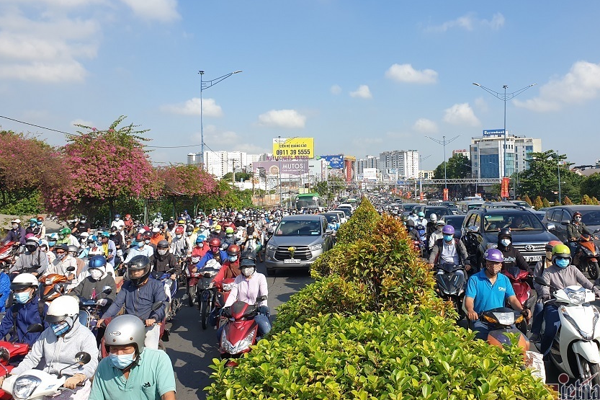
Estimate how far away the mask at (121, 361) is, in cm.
340.0
